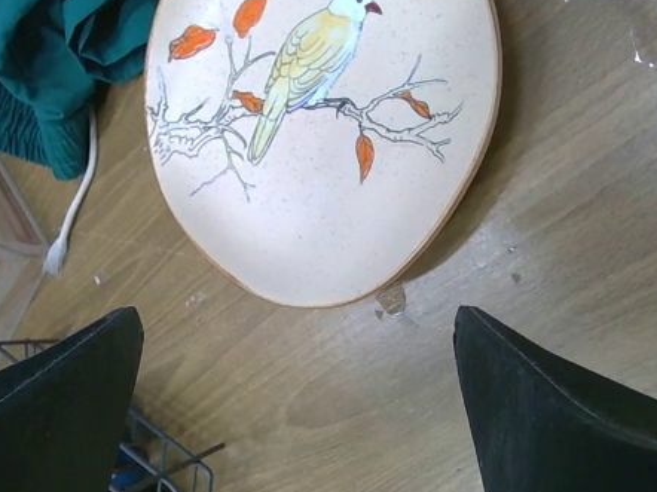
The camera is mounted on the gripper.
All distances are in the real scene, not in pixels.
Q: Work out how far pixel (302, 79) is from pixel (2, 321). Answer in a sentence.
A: The real-world distance between pixel (302, 79) and pixel (2, 321) is approximately 13.9in.
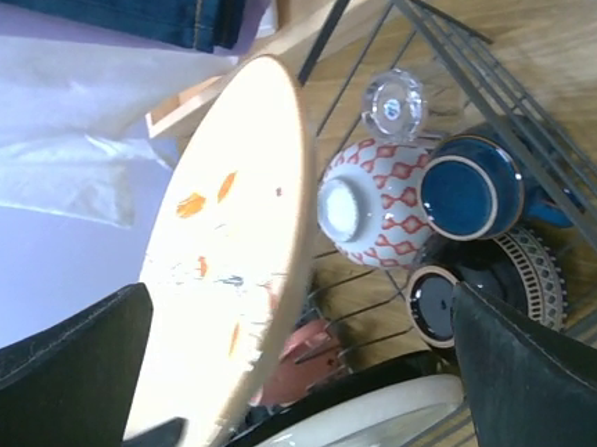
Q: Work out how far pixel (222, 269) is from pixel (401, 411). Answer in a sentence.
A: The real-world distance between pixel (222, 269) and pixel (401, 411) is approximately 5.6in.
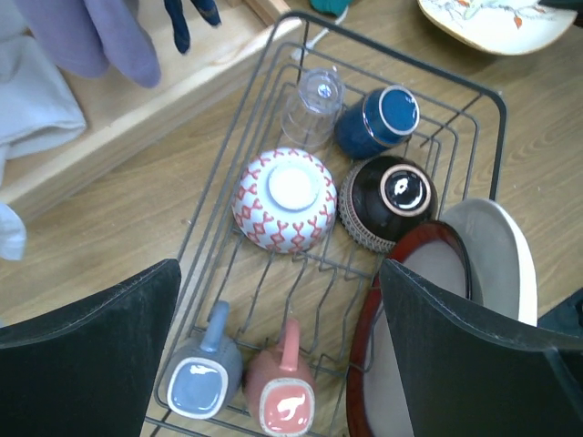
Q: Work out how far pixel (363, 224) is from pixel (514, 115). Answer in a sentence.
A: The real-world distance between pixel (363, 224) and pixel (514, 115) is approximately 12.4in.
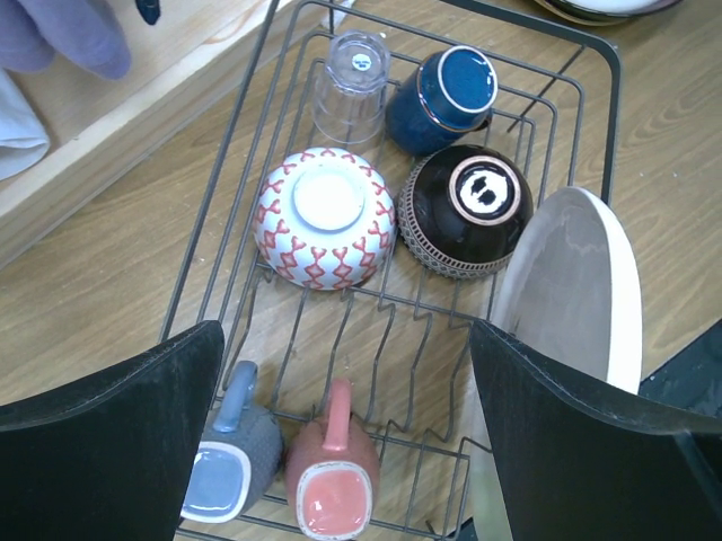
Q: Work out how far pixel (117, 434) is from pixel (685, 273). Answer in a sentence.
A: The real-world distance between pixel (117, 434) and pixel (685, 273) is approximately 19.4in.
